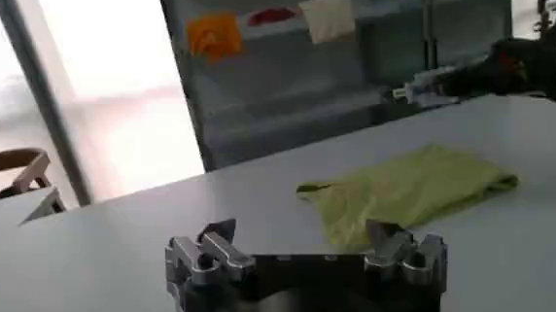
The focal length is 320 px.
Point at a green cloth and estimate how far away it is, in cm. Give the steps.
Location: (437, 179)
Endpoints: (322, 218), (495, 165)
Apparent size = √((495 - 322)² + (218 - 165)²) = 181 px
True size ≈ 26.7 cm
Distance = focal length × true size / apparent size = 320 × 26.7 / 181 = 47.2 cm
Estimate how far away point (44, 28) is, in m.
1.484
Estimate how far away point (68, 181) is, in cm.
168.4
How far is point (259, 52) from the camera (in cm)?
154.3
